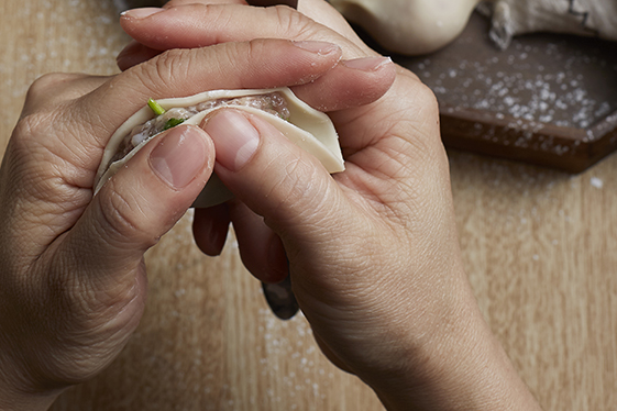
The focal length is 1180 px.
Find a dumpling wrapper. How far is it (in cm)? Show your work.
Location: (293, 128)
Edge pixels: (106, 147), (332, 128)
Size in pixels = sqrt((332 - 106)**2 + (147 - 128)**2) = 227 px
Actual size ~ 8.5 cm
Depth = focal length * actual size / size in pixels = 1180 * 8.5 / 227 = 44.2 cm
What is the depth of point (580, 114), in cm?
58.8
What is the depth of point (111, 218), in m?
0.391
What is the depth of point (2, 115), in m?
0.617
